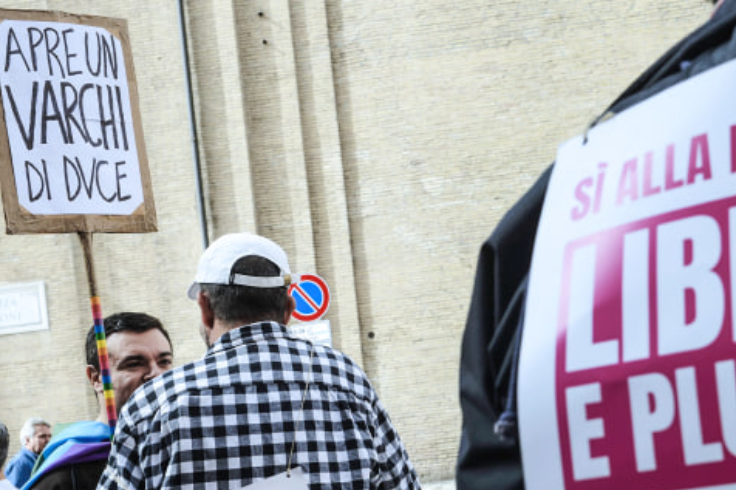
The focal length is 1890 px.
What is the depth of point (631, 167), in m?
2.370
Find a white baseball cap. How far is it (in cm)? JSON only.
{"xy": [234, 252], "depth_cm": 365.1}
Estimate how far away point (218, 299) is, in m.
3.628
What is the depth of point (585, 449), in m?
2.306
